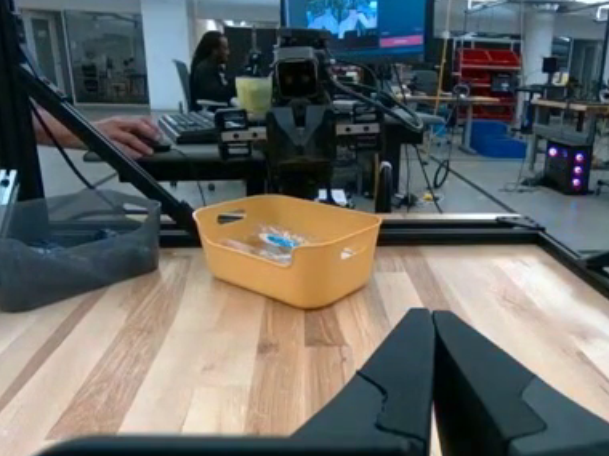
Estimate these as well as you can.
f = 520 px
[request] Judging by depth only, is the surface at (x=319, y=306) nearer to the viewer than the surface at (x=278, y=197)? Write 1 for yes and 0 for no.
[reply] 1
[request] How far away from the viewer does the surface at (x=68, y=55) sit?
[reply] 200.1 in
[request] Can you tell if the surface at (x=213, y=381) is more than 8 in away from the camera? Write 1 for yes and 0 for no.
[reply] 1
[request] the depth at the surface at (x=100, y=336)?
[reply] 20.8 in
